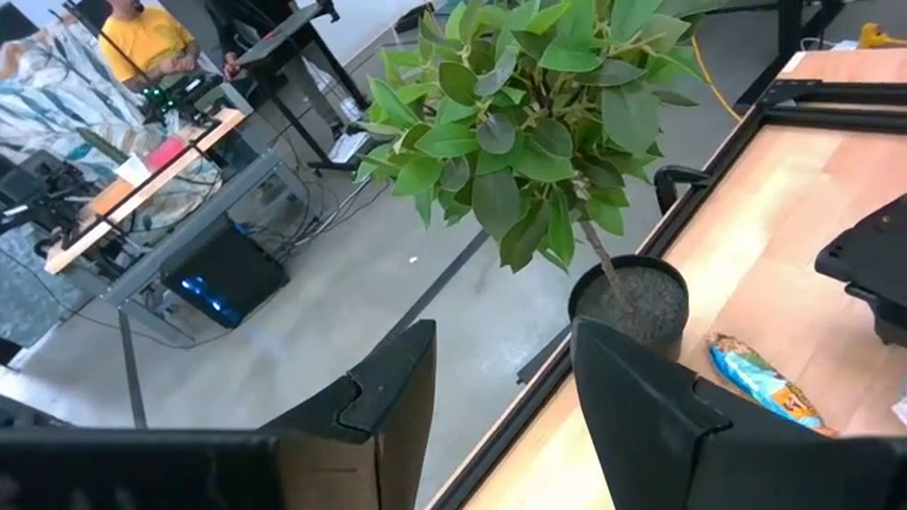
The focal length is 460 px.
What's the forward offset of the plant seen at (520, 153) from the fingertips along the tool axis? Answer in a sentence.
Projected onto the approach axis, the distance from the fingertips to the plant seen at (520, 153) comes to 15.8 cm.
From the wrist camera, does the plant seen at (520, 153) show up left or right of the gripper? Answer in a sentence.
The plant seen at (520, 153) lies to the gripper's right.
